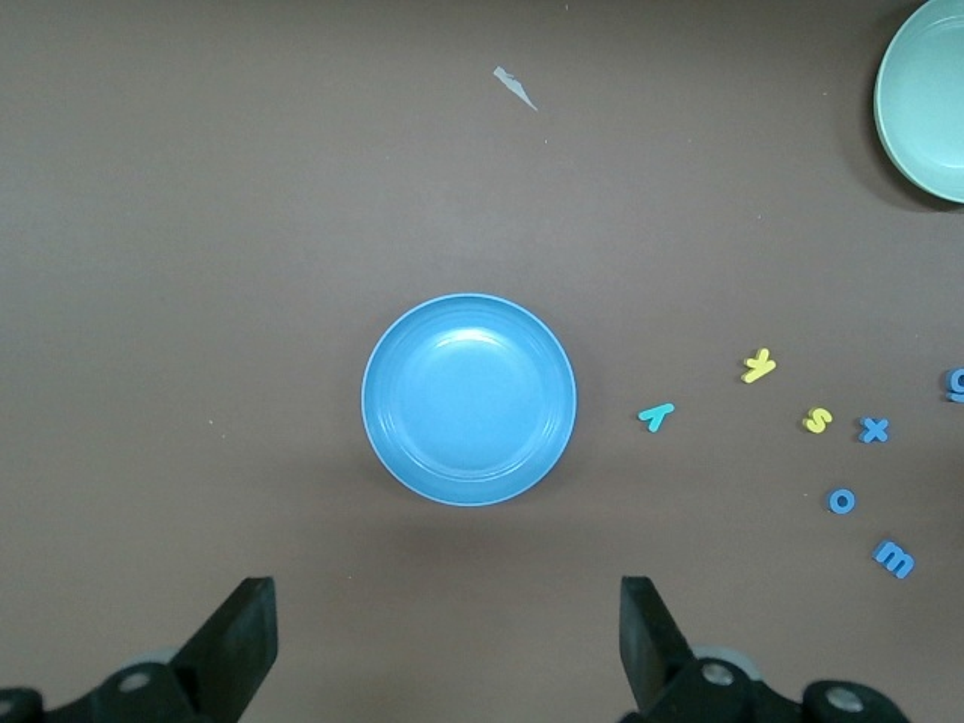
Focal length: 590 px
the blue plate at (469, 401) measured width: 0.20 meters.
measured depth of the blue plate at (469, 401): 0.56 meters.
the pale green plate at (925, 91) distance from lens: 0.54 meters.
